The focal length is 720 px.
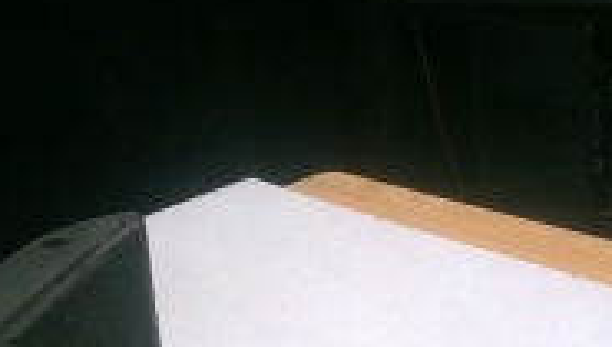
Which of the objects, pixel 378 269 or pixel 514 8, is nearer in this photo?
pixel 378 269

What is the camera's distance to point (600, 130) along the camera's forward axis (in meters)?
1.799

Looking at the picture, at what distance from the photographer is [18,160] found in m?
1.158

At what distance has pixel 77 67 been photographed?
119.2cm

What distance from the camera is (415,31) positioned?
1498 mm

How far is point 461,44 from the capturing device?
1.465m

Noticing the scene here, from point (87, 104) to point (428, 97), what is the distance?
68.2cm

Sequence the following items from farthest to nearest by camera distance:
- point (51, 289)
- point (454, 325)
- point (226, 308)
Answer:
point (226, 308), point (454, 325), point (51, 289)

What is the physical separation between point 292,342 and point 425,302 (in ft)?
0.298

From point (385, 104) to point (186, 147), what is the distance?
411 millimetres

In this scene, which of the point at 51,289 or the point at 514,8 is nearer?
the point at 51,289

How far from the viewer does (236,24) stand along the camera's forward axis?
135.4 cm

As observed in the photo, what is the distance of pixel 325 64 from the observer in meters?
1.478

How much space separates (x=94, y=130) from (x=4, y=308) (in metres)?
1.189

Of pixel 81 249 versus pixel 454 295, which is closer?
pixel 81 249

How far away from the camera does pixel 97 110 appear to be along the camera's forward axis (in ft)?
4.000

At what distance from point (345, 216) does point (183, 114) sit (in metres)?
0.730

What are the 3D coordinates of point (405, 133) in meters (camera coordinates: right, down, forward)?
(0.214, -0.084, 1.521)

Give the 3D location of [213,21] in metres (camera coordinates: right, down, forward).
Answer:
(-0.157, -0.269, 1.326)

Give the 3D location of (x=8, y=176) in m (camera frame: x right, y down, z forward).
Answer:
(-0.432, 0.006, 1.153)

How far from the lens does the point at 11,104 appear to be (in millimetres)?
1143

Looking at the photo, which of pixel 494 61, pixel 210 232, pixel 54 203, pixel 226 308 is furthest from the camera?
pixel 494 61

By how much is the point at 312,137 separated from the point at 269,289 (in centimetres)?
96.5
